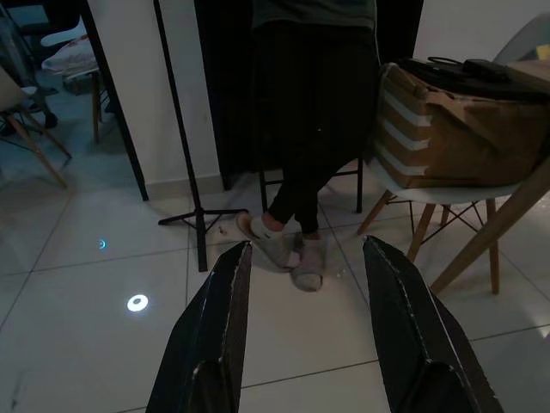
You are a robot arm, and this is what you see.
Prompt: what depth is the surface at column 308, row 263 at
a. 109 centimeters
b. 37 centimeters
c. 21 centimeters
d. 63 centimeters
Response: a

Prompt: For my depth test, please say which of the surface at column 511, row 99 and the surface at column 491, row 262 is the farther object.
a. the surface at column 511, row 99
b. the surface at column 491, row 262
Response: b

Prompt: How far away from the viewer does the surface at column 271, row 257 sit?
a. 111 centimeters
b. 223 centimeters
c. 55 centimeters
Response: a

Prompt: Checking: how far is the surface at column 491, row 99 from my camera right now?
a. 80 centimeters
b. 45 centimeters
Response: a

